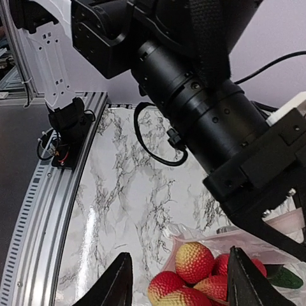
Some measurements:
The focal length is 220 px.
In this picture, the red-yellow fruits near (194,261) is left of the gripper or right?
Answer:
right
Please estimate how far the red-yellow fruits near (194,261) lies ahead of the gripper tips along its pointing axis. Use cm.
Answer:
5.5 cm
